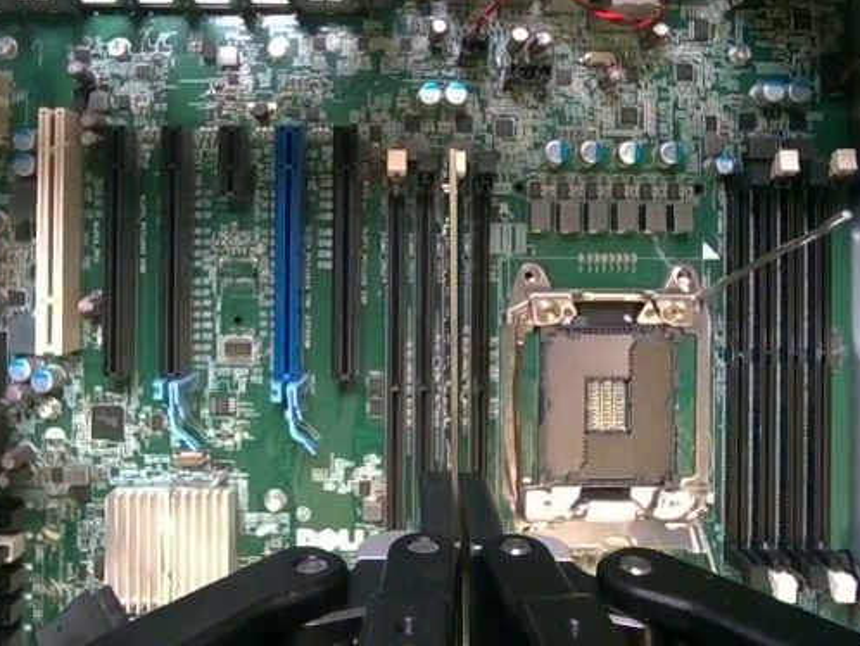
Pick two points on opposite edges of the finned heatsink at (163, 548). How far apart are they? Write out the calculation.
Physical span ≈ 4.6 cm
Edge pixels: (106, 548), (235, 548)
Span in pixels = 235 − 106 = 129 px
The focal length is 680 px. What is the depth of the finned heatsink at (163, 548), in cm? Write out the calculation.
Distance from the camera = focal length × physical span ÷ span in pixels = 680 × 4.6 ÷ 129 = 24.2 cm
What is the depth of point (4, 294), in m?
0.244
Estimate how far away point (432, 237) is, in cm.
24.8
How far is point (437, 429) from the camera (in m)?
0.247
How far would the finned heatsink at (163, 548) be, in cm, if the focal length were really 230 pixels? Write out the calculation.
Distance from the camera = focal length × physical span ÷ span in pixels = 230 × 4.6 ÷ 129 = 8.2 cm
